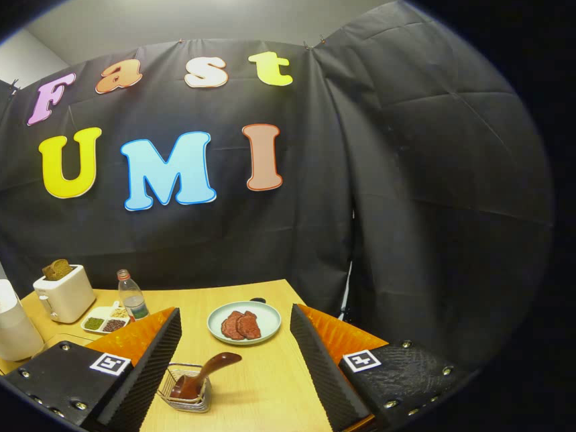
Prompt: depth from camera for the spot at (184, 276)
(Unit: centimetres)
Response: The depth of the spot at (184, 276) is 77.2 cm.

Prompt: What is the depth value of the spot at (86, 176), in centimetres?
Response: From where the picture was taken, the spot at (86, 176) is about 55.0 cm away.

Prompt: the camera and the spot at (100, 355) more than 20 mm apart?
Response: Yes.

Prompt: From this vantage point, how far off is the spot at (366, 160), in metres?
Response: From the viewpoint of this photo, the spot at (366, 160) is 0.762 m away.

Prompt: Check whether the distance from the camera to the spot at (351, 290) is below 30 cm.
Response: No.

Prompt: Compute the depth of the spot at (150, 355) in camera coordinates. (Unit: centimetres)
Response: Seen from the camera, the spot at (150, 355) lies at a depth of 6.6 cm.

